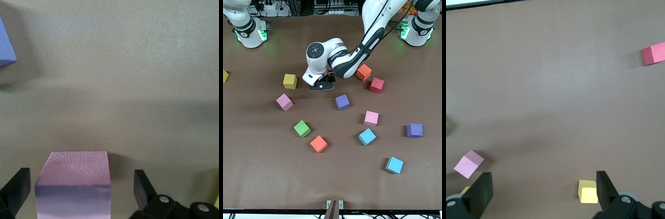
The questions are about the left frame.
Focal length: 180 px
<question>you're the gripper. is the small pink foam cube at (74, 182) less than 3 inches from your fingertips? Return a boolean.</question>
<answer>true</answer>
